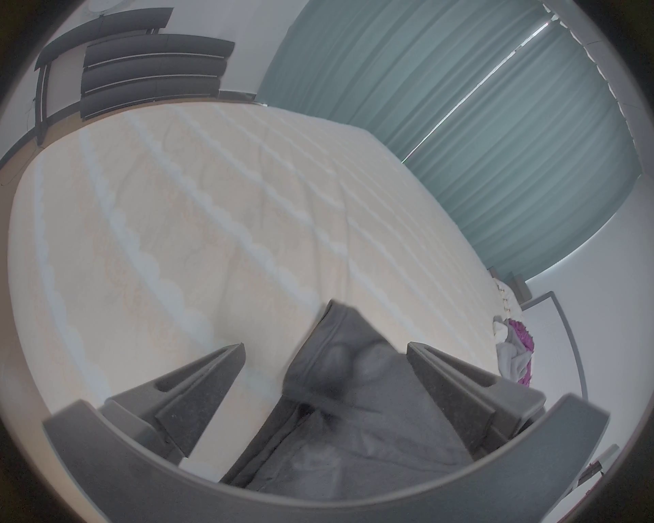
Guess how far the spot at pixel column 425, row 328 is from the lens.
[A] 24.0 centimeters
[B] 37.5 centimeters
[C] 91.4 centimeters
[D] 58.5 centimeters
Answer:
[A]
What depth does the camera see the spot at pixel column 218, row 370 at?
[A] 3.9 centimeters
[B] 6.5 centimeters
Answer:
[B]
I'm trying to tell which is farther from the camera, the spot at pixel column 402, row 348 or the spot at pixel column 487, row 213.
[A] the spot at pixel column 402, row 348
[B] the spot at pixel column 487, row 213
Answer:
[B]
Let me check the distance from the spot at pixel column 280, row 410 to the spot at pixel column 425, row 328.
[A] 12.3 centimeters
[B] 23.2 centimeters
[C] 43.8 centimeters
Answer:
[B]
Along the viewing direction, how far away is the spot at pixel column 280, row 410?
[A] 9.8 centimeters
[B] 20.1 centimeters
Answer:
[A]
